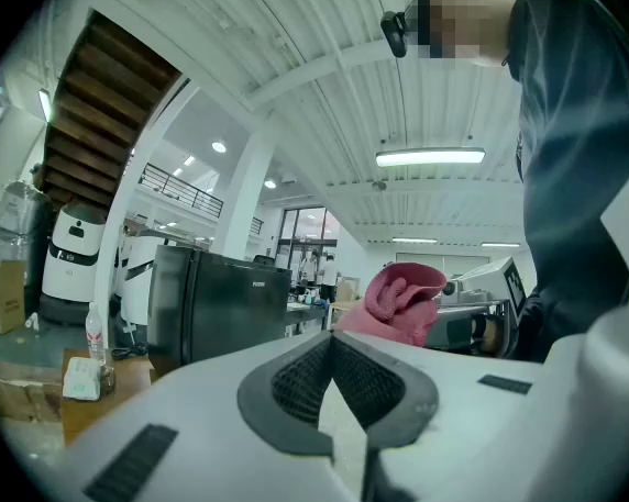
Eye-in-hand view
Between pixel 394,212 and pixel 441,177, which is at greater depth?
pixel 394,212
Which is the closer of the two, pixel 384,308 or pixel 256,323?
pixel 384,308
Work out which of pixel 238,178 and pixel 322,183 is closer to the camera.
pixel 238,178
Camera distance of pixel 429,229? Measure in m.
3.87
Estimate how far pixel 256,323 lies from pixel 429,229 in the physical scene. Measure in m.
4.77
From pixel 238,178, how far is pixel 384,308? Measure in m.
1.79
